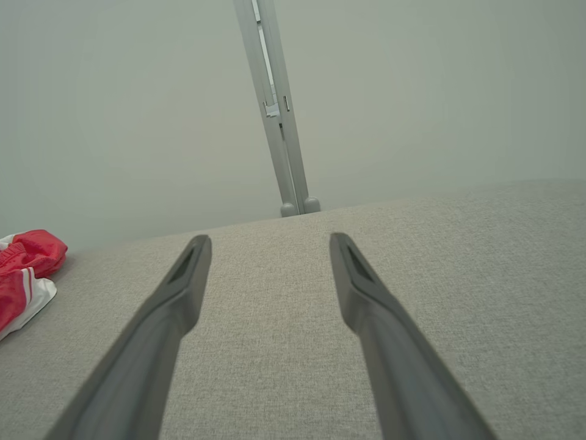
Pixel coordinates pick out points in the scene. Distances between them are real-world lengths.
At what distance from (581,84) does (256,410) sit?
0.751m

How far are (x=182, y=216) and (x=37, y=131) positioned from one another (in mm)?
389

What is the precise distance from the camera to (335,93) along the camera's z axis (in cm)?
58.5

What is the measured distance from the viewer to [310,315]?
0.888 feet

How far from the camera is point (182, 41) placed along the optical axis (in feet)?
1.750

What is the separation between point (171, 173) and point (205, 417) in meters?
0.567

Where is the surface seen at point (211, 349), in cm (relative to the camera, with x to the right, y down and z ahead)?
(-7.1, 11.2, 25.4)

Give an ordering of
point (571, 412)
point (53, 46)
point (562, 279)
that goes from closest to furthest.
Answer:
point (571, 412) < point (562, 279) < point (53, 46)

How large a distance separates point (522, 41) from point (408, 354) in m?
0.684

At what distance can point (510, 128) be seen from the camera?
60.8cm

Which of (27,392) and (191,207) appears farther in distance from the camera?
(191,207)

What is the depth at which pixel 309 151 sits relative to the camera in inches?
25.18

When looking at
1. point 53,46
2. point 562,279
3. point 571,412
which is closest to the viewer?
point 571,412

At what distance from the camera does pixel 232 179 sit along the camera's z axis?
0.669 meters

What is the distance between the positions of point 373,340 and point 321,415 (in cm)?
15.3

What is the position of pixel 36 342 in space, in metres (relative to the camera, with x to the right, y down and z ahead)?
(-0.284, 0.137, 0.297)

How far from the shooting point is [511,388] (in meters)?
0.199

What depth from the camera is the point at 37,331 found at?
0.314 metres

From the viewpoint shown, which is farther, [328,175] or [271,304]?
[328,175]

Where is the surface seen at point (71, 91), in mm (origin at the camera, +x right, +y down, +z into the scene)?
(-469, -273, 579)

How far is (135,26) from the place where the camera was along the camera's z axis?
0.519 metres

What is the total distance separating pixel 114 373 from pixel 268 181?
0.622 metres

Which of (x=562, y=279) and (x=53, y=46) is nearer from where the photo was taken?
(x=562, y=279)
